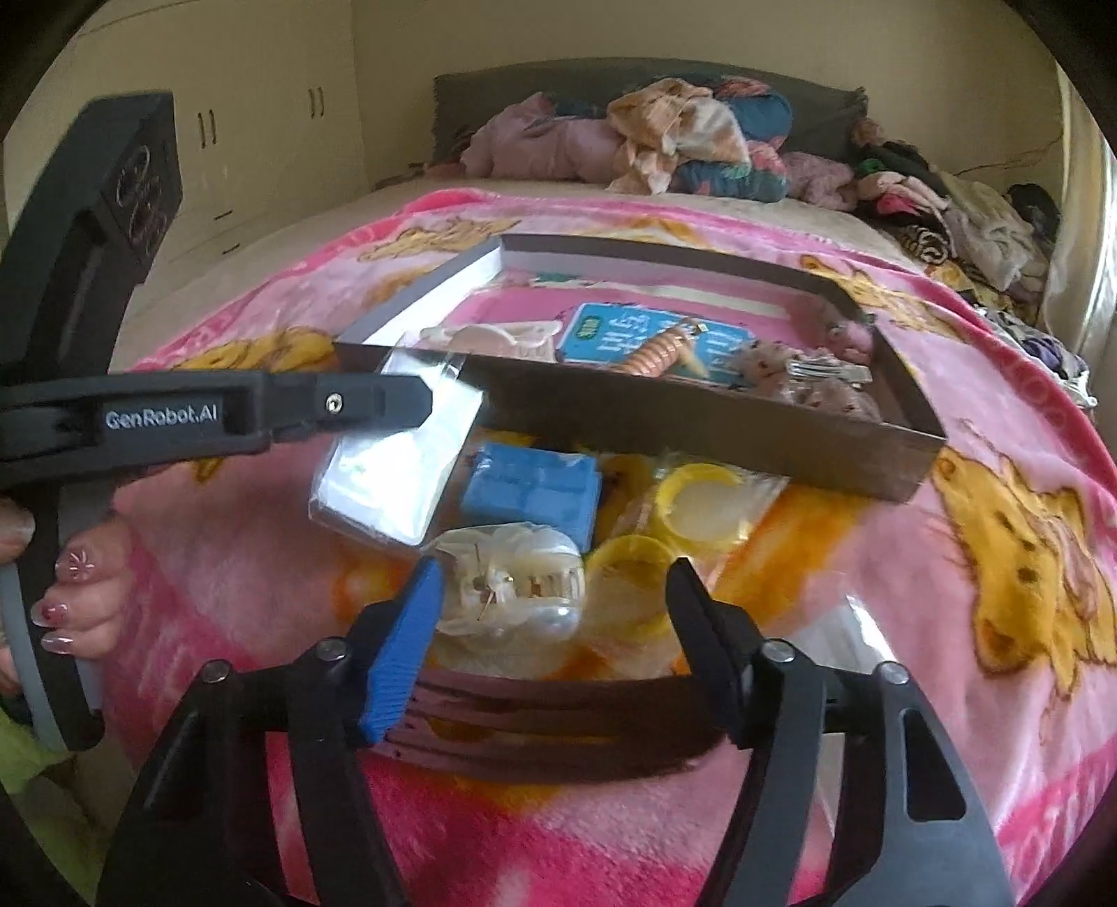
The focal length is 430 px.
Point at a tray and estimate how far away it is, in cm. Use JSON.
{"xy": [699, 419], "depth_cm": 16.1}
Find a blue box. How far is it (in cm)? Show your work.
Pixel: (531, 489)
Endpoints: (469, 476), (597, 507)
Span in the image = sqrt((597 - 469)^2 + (507 - 476)^2) = 132 px
Actual span: about 4.4 cm
Depth = focal length * actual span / span in the image = 430 * 4.4 / 132 = 14.3 cm
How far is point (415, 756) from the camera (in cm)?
9.3
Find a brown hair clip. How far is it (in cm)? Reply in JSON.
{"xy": [559, 733], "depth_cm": 10.1}
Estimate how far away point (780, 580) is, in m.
0.135
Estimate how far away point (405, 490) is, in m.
0.143
